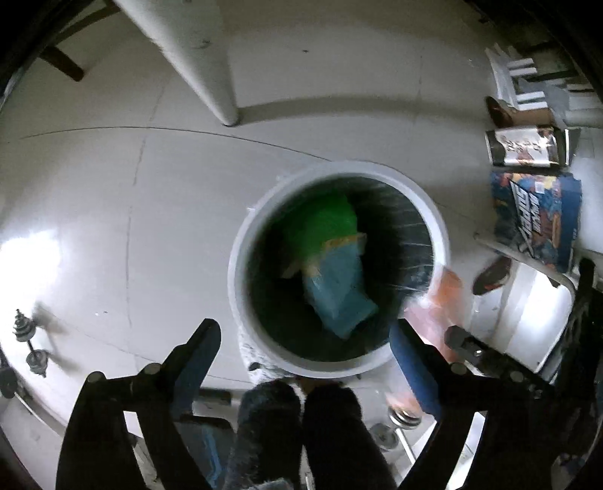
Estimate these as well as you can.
I need the actual distance from the spot at x=479, y=250 to the spot at x=425, y=398, not the on-screen one. (Unit: mm) Tell me briefly. Just about 747mm.
I need the actual distance from the spot at x=372, y=278 to the spot at x=458, y=414, not the on-screen one. (Unit: mm) Tell me briefly. Just about 311mm.
I need the actual distance from the spot at x=224, y=403 to the spot at x=389, y=185, not the on-screen one. (Unit: mm) Tell me briefly. Just about 674mm.
The spot at x=458, y=414 or the spot at x=384, y=352, farther from camera? Answer in a sentence. I'd go with the spot at x=384, y=352.
